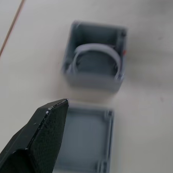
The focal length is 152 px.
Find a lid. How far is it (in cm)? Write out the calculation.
Location: (85, 140)
Edges: (81, 172), (90, 107)
Size in the image = sqrt((90 - 81)^2 + (172 - 107)^2) = 66 px
Physical size: about 7.5 cm
Distance from the camera = focal length * physical size / size in the image = 152 * 7.5 / 66 = 17.3 cm
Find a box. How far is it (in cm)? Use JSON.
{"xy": [94, 61], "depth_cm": 21.4}
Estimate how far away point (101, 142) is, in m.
0.18
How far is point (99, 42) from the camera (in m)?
0.22
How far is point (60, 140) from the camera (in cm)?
8.4
